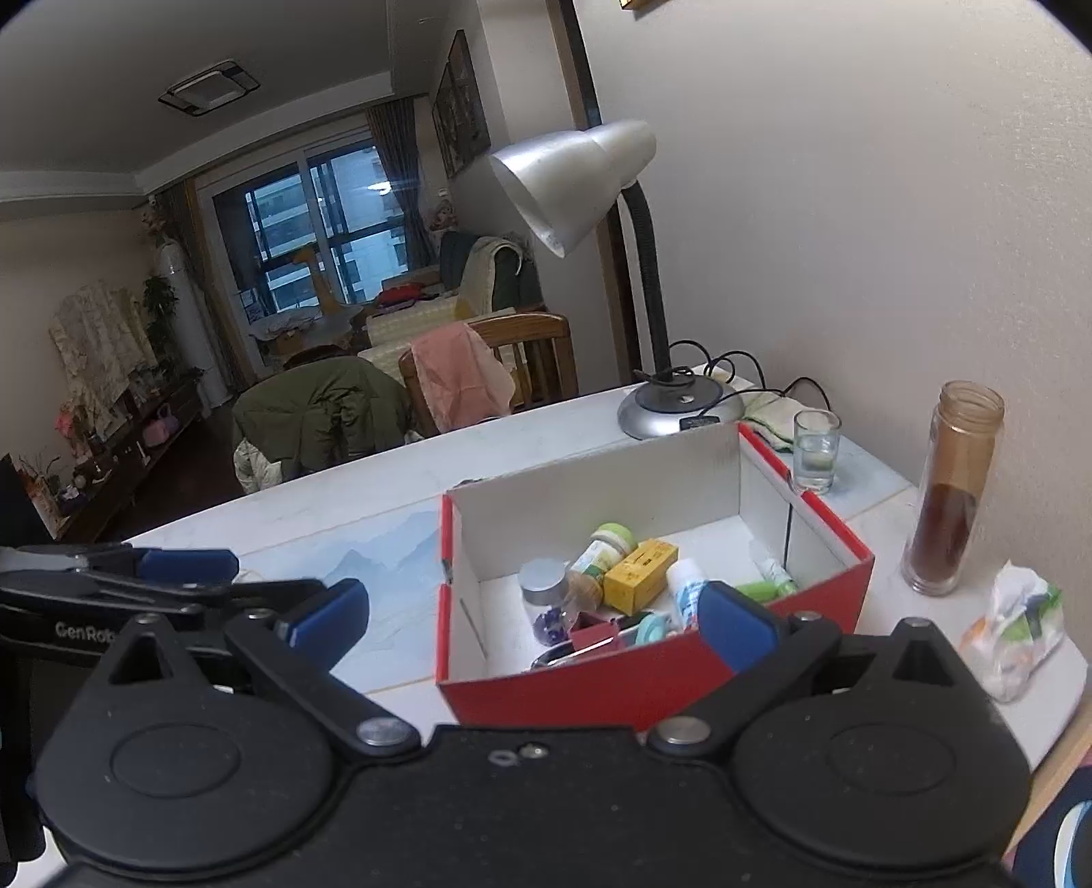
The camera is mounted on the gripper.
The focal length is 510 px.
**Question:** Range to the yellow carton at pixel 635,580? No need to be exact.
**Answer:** 40 cm.

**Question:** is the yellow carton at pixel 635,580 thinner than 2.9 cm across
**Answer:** No.

